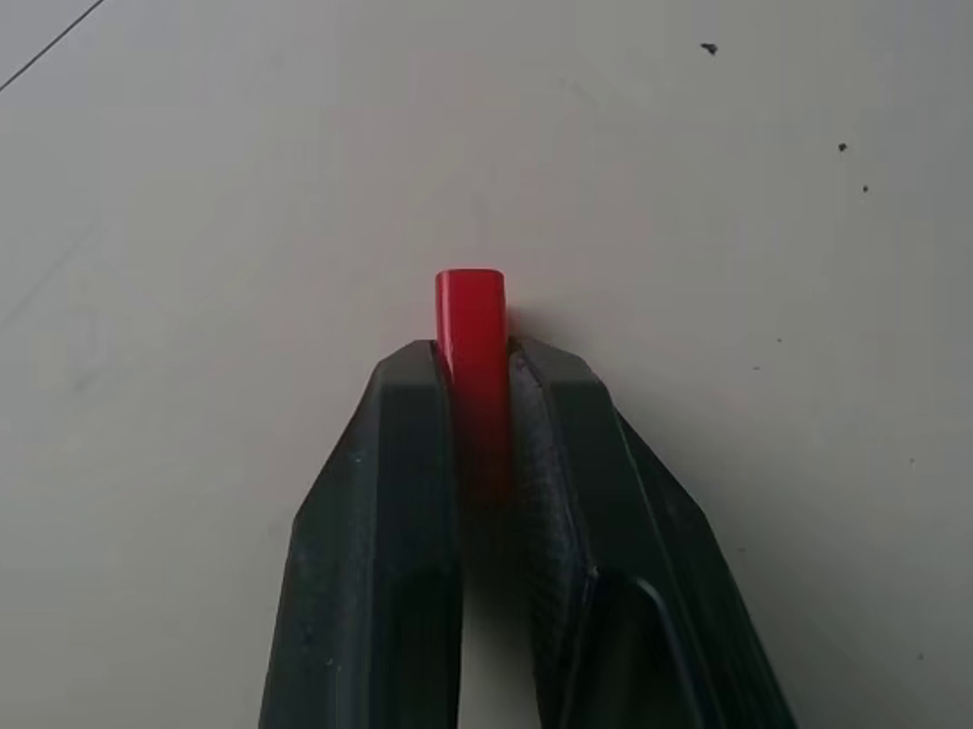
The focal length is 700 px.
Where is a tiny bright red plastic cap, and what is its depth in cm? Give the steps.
Position in the image: (467, 294)
Opposite edges: (469, 269), (478, 502)
Span in pixels = sqrt((478 - 469)^2 + (502 - 269)^2) = 233 px
Actual span ≈ 3.1 cm
Depth = focal length * actual span / span in pixels = 700 * 3.1 / 233 = 9.3 cm
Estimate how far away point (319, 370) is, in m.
0.108
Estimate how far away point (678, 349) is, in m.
0.103
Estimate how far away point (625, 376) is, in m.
0.103
